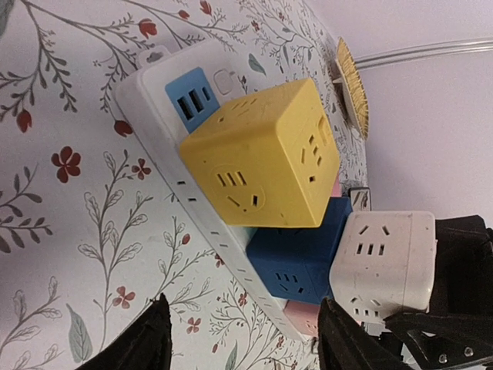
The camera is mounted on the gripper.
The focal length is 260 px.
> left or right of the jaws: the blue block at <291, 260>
right
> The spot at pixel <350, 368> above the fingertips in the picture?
no
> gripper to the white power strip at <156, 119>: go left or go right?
left
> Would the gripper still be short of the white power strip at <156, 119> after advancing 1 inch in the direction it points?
yes
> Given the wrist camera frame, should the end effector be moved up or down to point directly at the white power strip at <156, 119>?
up
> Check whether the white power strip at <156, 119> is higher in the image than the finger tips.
yes
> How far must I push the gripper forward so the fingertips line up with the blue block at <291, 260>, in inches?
2.0 inches
